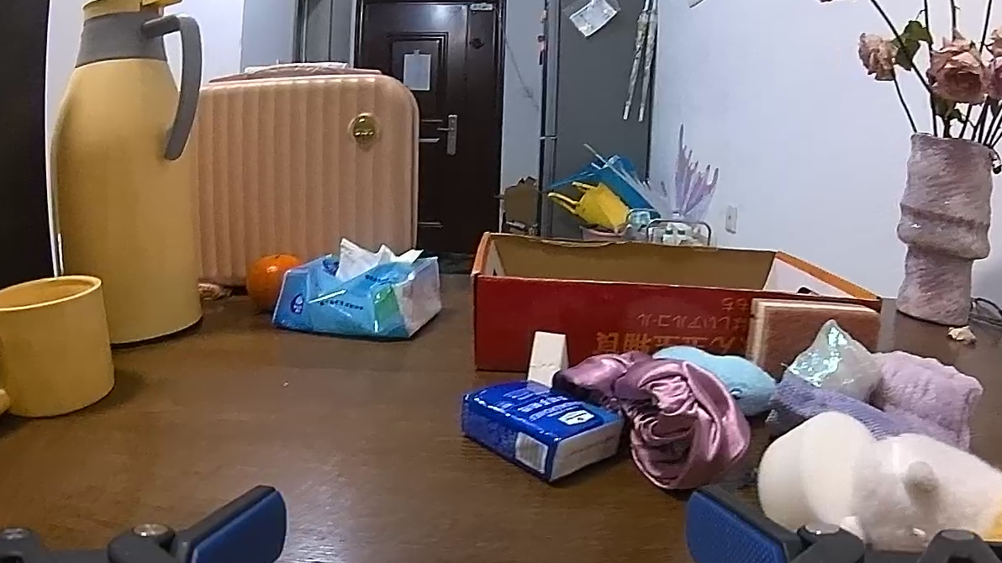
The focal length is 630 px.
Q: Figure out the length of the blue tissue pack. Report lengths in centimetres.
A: Approximately 8.5 cm.
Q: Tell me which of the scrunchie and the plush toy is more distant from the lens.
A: The scrunchie.
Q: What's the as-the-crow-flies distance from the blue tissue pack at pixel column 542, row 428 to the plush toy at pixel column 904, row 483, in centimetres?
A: Approximately 17.2 cm.
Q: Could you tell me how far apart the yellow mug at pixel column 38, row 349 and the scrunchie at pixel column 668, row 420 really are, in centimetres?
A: Approximately 37.2 cm.
